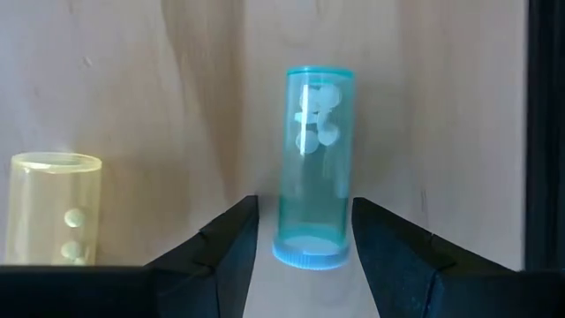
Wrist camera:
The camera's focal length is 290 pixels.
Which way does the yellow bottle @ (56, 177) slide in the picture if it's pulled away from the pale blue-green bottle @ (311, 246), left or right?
left
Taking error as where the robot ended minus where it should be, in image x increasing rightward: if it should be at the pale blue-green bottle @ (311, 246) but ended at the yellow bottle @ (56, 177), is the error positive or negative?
negative
